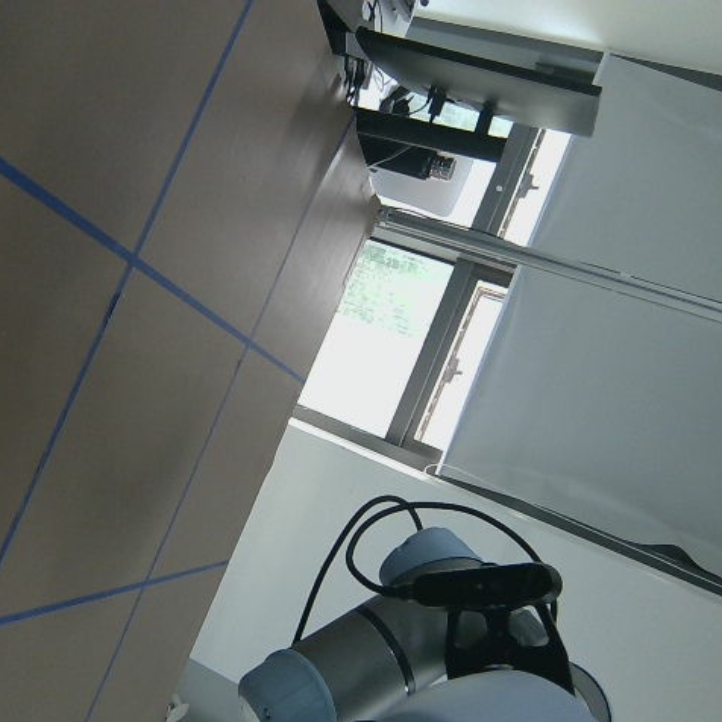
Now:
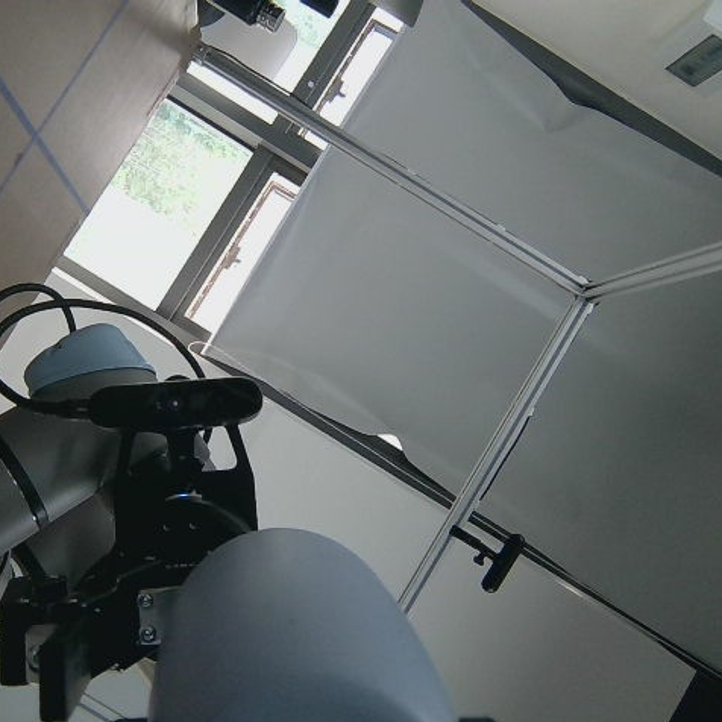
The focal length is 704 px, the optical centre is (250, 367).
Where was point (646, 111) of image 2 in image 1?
out of view
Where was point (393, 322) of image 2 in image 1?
[647, 411]
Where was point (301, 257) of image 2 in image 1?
[524, 360]
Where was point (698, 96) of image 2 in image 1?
out of view
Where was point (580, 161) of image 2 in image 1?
out of view
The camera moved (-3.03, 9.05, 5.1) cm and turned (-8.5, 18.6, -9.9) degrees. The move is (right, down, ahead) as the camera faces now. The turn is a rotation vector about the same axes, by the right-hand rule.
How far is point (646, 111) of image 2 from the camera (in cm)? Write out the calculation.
In image 1: out of view, so can't triangulate
Estimated depth ~ 261.2 cm
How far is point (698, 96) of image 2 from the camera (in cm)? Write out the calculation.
In image 1: out of view, so can't triangulate
Estimated depth ~ 237.3 cm
